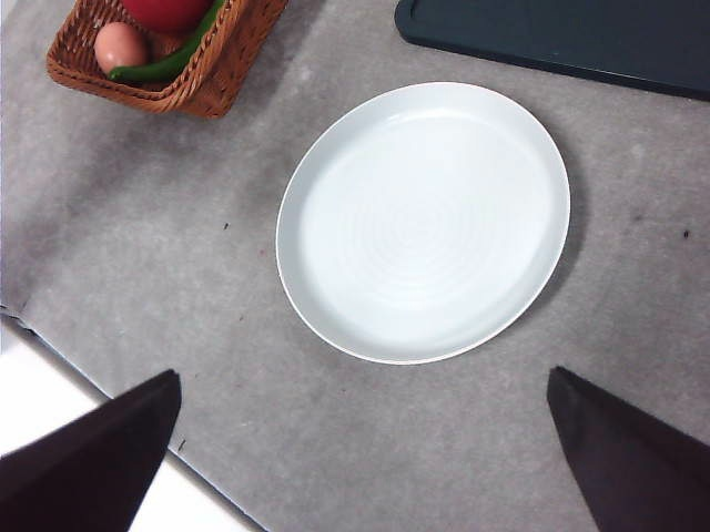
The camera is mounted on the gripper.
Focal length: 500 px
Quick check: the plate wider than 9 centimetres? Yep.
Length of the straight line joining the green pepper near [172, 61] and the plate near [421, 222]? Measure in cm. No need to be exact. 25 centimetres.
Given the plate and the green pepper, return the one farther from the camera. The green pepper.
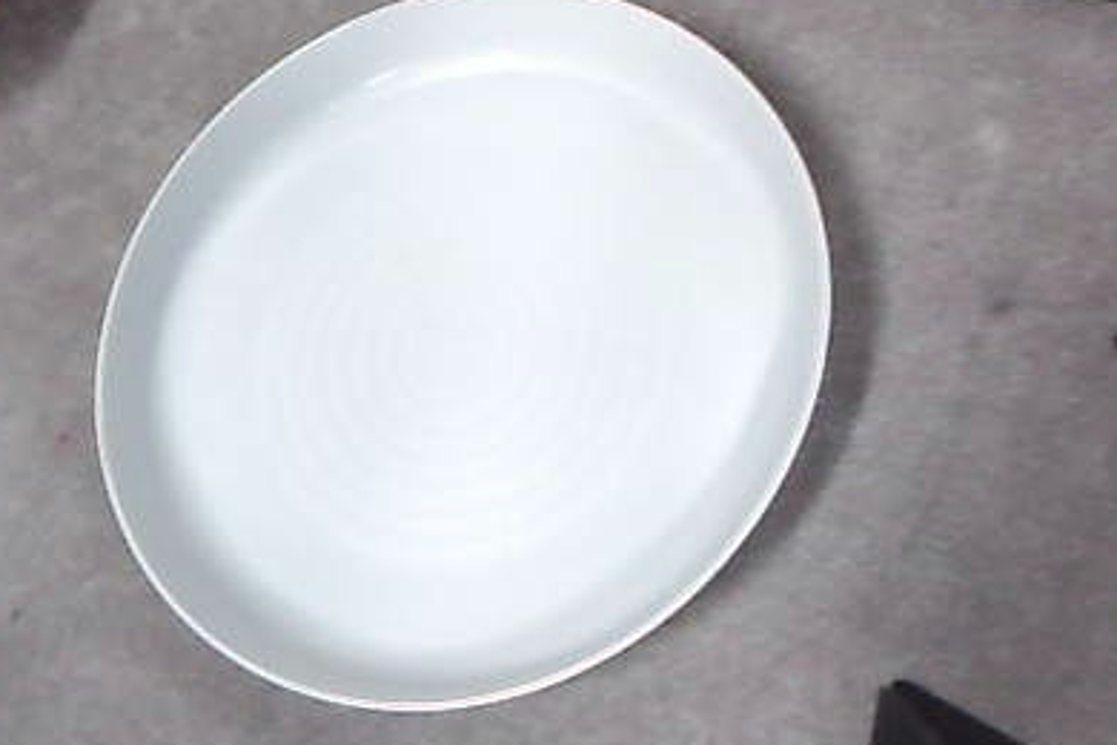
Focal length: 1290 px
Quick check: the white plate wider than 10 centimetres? Yep.
